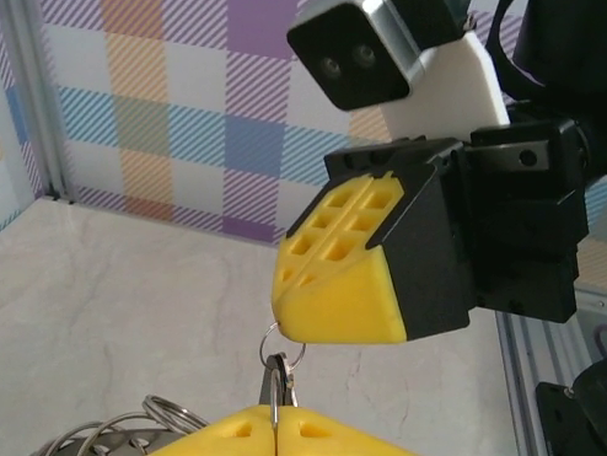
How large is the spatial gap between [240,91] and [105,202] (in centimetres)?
33.4

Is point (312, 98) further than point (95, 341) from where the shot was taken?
Yes

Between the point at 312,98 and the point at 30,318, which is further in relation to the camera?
the point at 312,98

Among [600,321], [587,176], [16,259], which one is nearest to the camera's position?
[587,176]

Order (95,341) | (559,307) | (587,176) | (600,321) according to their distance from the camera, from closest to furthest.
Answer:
(559,307), (587,176), (95,341), (600,321)

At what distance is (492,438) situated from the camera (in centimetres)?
50.5

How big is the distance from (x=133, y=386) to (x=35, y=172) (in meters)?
0.449

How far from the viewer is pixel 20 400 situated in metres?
0.466

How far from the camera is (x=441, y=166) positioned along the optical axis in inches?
6.57

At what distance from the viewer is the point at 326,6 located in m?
0.168

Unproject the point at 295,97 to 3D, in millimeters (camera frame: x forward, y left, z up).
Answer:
(660, 12, 175)

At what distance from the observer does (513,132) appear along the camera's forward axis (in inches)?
6.67

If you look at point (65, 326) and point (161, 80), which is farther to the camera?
point (161, 80)

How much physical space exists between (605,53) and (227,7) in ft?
1.669

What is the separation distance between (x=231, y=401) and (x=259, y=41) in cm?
44.2

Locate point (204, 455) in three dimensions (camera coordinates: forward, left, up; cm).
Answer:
(7.0, 1.5, -3.4)

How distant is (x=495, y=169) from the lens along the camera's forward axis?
17.6 cm

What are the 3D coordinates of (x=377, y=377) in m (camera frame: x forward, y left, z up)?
(0.549, -0.084, -0.172)

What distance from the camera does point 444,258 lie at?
0.164m

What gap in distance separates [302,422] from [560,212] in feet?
0.393

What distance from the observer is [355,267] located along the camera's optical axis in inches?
5.77

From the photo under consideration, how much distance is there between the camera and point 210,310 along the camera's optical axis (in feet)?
1.973

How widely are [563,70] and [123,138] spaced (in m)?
0.668
